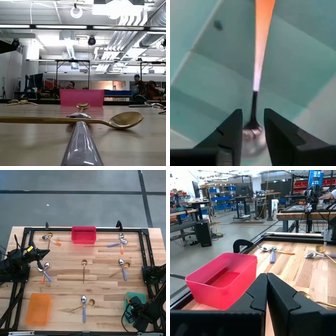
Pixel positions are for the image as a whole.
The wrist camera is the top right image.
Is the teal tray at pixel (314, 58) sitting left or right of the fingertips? Right
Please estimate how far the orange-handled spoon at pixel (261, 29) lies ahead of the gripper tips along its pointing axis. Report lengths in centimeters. 3.4 centimeters
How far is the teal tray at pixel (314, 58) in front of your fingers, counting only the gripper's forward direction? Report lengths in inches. 1.3 inches
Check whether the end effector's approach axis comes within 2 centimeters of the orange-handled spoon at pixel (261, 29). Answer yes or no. No
